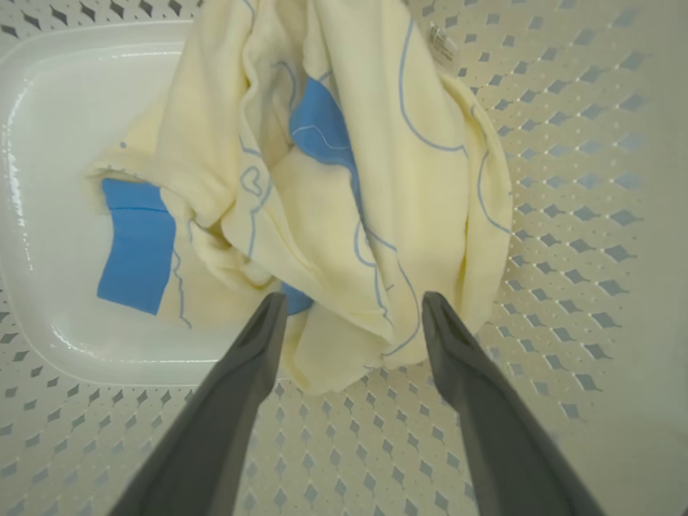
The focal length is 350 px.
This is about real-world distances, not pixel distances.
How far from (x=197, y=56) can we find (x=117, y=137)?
84mm

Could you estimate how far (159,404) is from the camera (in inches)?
7.72

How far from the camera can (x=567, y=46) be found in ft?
0.350

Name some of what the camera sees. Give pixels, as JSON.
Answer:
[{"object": "clothes", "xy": [342, 178]}]

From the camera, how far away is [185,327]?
0.679 feet

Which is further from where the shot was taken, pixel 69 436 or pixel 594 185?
pixel 69 436

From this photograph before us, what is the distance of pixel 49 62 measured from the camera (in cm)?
16.5

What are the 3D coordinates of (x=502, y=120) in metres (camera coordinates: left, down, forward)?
(-0.065, -0.056, 0.139)

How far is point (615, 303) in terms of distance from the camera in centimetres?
11.3

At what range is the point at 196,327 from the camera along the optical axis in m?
0.206

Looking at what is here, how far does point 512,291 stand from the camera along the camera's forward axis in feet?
0.507

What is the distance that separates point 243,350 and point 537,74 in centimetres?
13.2

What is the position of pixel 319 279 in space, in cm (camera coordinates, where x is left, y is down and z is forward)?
(0.8, 0.7, 11.5)

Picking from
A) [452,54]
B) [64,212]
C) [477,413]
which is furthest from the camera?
[64,212]

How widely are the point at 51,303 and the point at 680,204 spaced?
0.283m

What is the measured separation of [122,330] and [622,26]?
260 mm

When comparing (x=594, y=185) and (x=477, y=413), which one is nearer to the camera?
(x=477, y=413)

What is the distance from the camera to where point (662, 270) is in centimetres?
9.9
